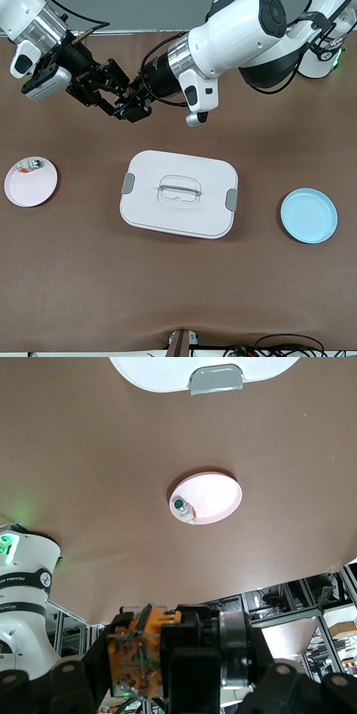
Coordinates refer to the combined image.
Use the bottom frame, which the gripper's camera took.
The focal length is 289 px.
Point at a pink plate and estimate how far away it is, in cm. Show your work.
Pixel: (214, 494)
Edge pixels: (169, 498), (241, 498)
Apparent size = 241 - 169 = 72 px
Real size: about 18.1 cm
Depth = focal length * real size / apparent size = 289 * 18.1 / 72 = 72.7 cm
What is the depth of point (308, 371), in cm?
50.8
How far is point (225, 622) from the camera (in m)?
0.137
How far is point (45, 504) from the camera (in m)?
0.654
